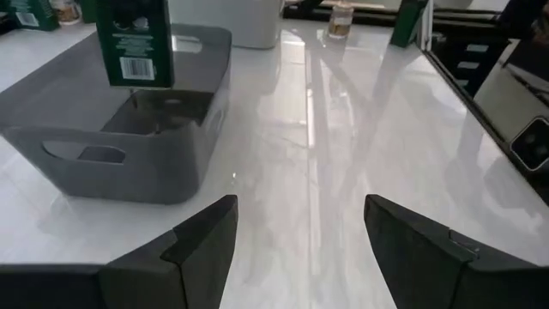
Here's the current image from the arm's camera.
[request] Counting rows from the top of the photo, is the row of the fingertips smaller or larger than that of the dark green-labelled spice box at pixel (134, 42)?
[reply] larger
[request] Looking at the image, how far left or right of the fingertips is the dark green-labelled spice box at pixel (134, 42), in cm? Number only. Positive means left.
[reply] 13.7
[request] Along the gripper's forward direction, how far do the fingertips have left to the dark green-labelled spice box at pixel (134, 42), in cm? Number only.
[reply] 16.6
